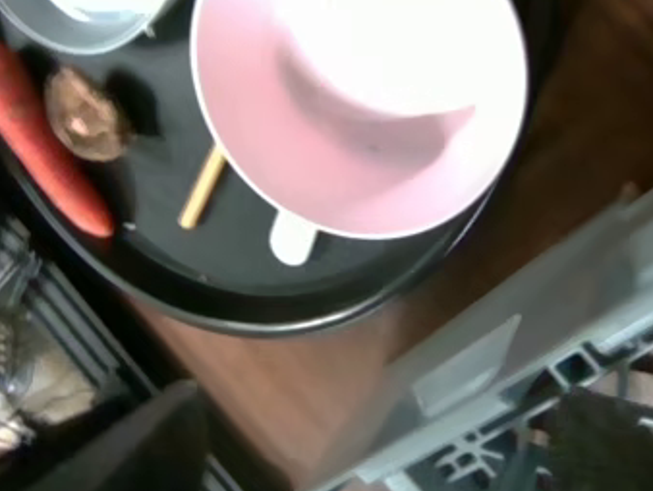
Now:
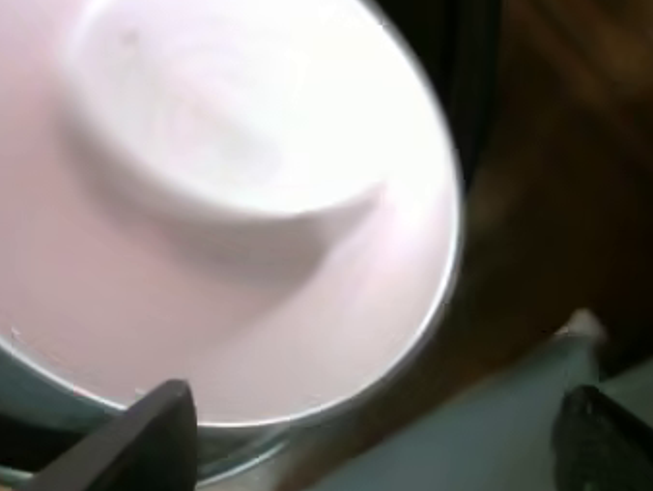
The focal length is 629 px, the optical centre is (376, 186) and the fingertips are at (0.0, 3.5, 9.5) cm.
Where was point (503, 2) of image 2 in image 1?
out of view
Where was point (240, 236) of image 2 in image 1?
[383, 129]
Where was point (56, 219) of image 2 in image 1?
[273, 110]
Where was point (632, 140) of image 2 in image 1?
out of view
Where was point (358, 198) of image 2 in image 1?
[464, 104]
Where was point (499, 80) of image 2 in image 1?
[563, 12]
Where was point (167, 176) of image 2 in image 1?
[337, 91]
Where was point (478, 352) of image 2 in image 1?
[553, 220]
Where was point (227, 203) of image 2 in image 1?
[373, 109]
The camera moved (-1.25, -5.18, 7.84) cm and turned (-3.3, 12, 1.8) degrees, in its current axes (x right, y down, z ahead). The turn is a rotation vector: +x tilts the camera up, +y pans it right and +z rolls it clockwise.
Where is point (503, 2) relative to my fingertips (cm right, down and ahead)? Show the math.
In image 1: out of view, so can't triangulate
Estimated depth ≈ 15.1 cm
Right of the camera = (x − centre x) × depth ÷ focal length = (503 − 376) × 15.1 ÷ 629 = 3.0 cm
Down from the camera = (y − centre y) × depth ÷ focal length = (2 − 186) × 15.1 ÷ 629 = -4.4 cm
From the fingertips = (right, down, depth) − fingertips = (3.0, -4.4, 15.1) − (0.0, 3.5, 9.5) = (3.0, -7.9, 5.6) cm
Would the fingertips close on that exact spot? no
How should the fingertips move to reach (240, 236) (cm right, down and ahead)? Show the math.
In image 1: (383, 129)
Lens distortion: small
With the camera's turn undone = (383, 129) rotated by (3.3, -12, -1.8) degrees = (247, 92)
Shift in y = 92 − 236 = -144 px
Pixels from centre = 92 − 186 = -94 px
Depth = (focal length × move down − pixels from centre × move ahead) ÷ shift = (629 × (-5.18) − (-94) × 7.84) ÷ (-144) = (-3258.22 − (-736.96)) ÷ (-144) = -2521.26 ÷ (-144) = 17.5 cm
Right of the camera = (x − centre x) × depth ÷ focal length = (240 − 376) × 17.5 ÷ 629 = -3.8 cm
Down from the camera = (y − centre y) × depth ÷ focal length = (236 − 186) × 17.5 ÷ 629 = 1.4 cm
From the fingertips = (right, down, depth) − fingertips = (-3.8, 1.4, 17.5) − (0.0, 3.5, 9.5) = (-3.8, -2.1, 8.0) cm
Would the fingertips close on that exact spot? no
